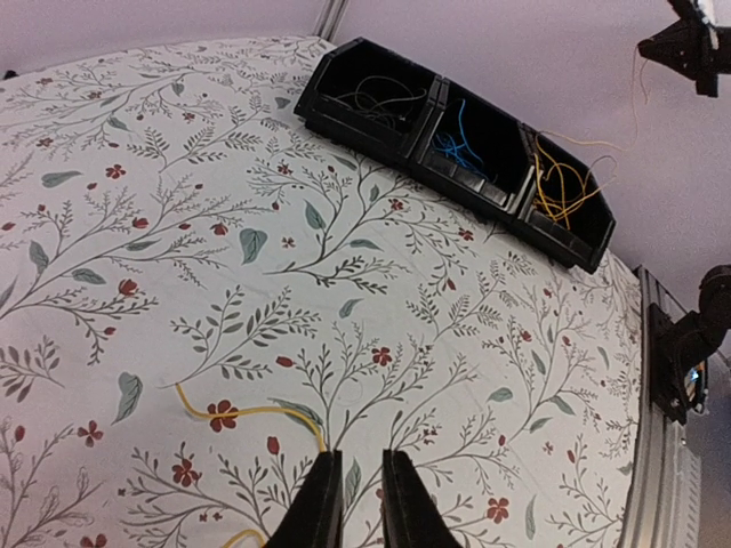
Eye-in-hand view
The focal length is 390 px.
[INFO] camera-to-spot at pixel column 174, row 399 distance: 172 mm.
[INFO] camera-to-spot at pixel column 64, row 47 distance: 322 mm.
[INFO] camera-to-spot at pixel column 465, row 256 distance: 345 mm.
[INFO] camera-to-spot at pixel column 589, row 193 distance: 436 mm.
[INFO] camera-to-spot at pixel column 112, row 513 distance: 124 mm.
